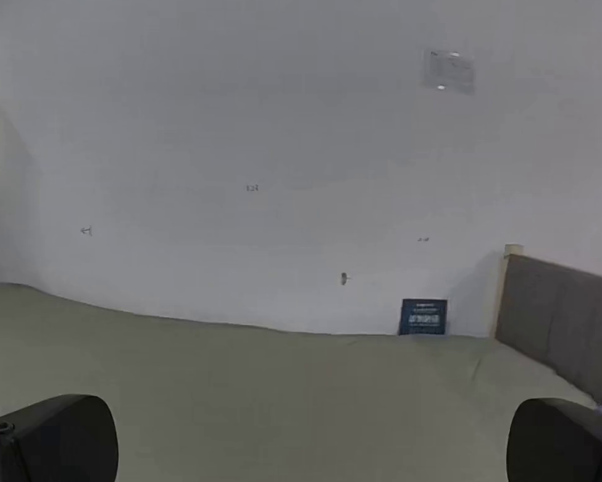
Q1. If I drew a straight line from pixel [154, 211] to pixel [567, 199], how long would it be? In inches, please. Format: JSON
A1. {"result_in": 62.4}

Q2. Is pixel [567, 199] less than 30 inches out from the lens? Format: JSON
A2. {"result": false}

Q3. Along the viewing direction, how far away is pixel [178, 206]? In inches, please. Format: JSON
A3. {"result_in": 46.1}

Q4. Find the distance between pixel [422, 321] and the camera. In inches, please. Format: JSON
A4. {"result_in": 47.3}

